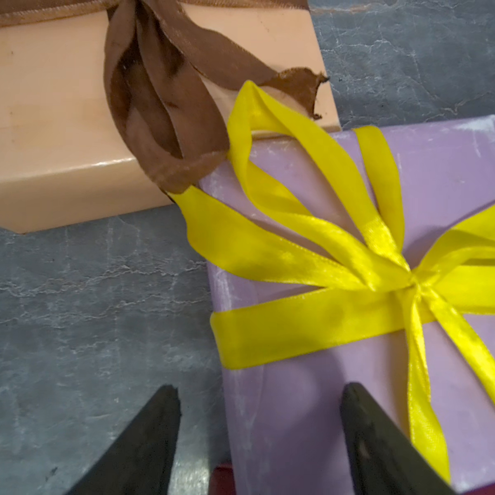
Are the gripper fingertips closer than 20 cm to the tan box @ (x=26, y=120)? Answer yes or no.

Yes

how far is the yellow bow @ (x=408, y=274) off the gripper centerline, left or right?

Right 5.2 cm

Does the lilac box @ (x=455, y=171) lie left or right of the jaws?

Right

